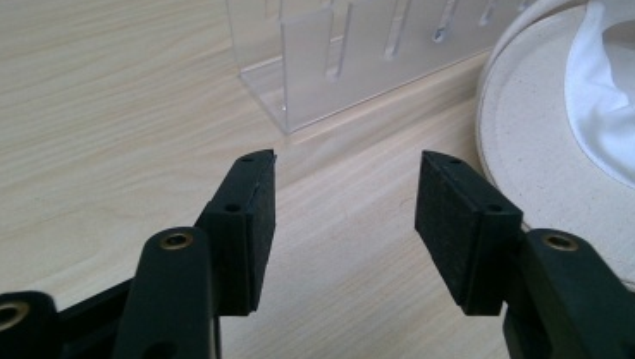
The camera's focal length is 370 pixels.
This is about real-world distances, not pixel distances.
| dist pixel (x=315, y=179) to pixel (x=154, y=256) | 12.9 centimeters |
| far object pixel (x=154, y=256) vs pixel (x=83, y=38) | pixel (x=83, y=38) |
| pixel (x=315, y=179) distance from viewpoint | 19.3 centimeters |
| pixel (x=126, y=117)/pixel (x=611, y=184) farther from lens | pixel (x=126, y=117) |
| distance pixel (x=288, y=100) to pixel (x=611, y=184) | 16.1 centimeters |
